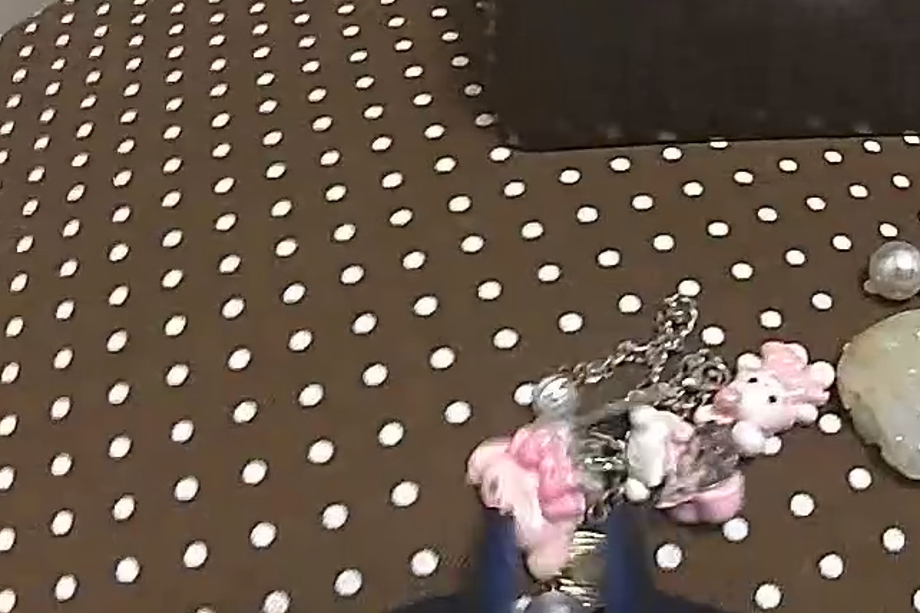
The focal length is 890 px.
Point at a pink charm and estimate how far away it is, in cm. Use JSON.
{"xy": [526, 474], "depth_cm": 13.2}
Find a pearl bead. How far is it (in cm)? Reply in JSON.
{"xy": [892, 274], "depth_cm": 16.0}
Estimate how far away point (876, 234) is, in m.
0.176
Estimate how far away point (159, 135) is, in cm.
19.0
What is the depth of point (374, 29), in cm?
21.7
